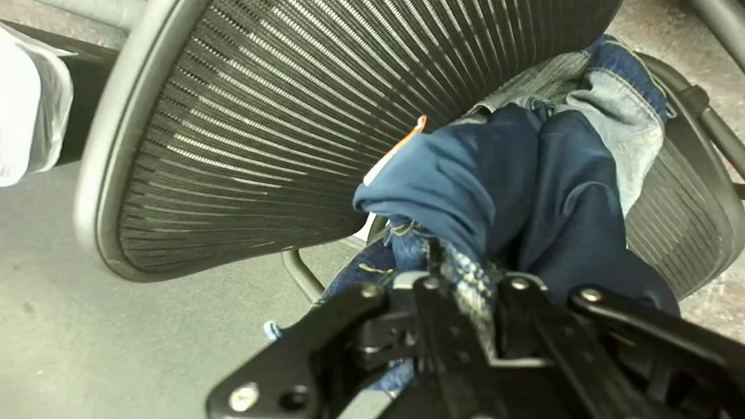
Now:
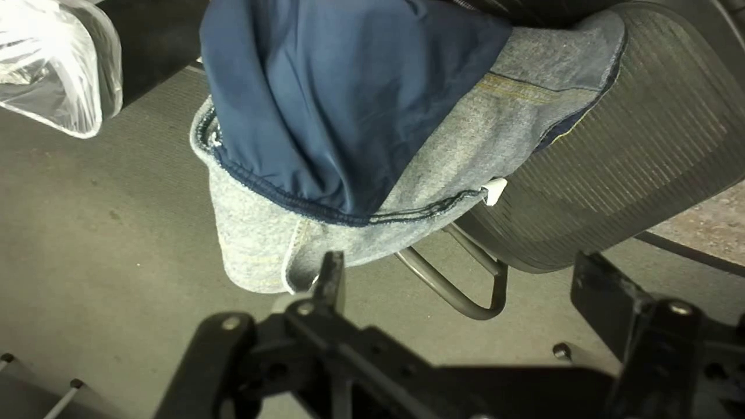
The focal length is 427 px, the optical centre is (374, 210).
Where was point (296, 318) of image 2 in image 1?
on the gripper
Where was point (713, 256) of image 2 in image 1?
hidden
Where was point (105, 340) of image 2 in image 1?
out of view
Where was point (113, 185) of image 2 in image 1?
[37, 271]
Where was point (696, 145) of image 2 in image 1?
[662, 232]
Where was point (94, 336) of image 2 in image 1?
out of view
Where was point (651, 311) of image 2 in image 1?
on the gripper
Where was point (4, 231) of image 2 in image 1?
out of view
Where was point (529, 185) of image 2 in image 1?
hidden
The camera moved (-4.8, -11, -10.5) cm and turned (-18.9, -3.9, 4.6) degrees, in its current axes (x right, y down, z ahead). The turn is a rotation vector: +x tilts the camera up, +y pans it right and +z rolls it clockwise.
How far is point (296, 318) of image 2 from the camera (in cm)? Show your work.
In image 1: it moves with the camera, so can't triangulate
Estimated depth ≈ 11.1 cm
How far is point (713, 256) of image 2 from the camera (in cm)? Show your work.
In image 1: hidden, so can't triangulate
Estimated depth ≈ 126.1 cm
